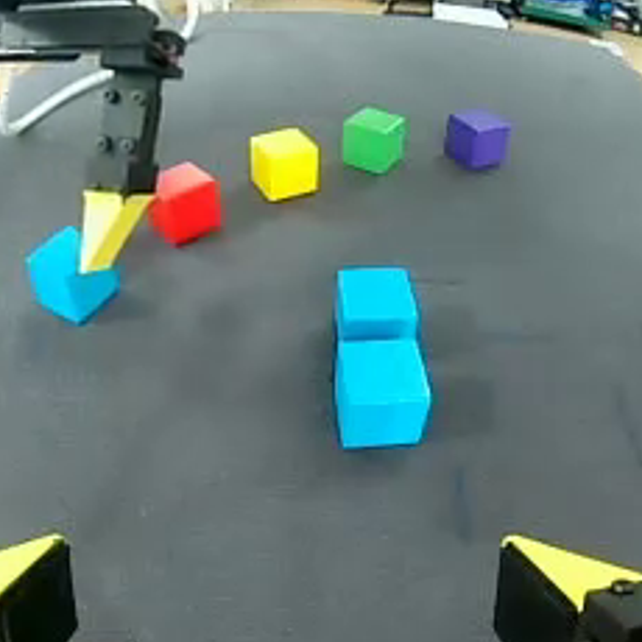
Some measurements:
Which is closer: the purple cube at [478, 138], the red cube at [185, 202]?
The red cube is in front.
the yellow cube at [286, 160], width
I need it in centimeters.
4 cm, roughly.
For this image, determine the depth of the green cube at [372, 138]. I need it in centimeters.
35 cm or so.
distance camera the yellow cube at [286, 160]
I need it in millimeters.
Its depth is about 326 mm.
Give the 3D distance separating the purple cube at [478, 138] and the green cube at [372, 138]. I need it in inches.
About 3 in, straight-line.
